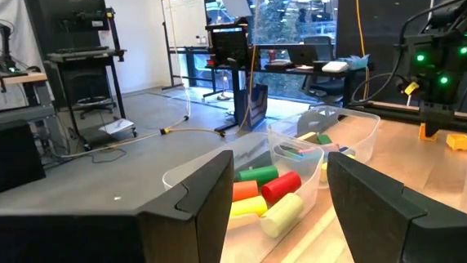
Should the arm shift up or down, in the image from its camera, to be aimed at the yellow block at [282, 215]? Reply in plain English. It's down.
The yellow block at [282, 215], left of the hand or right of it? Reply in plain English. That's right.
Moving forward 3 inches along where it's aimed, does the hand stay short of the yellow block at [282, 215]? Write 1 for yes and 0 for no. 1
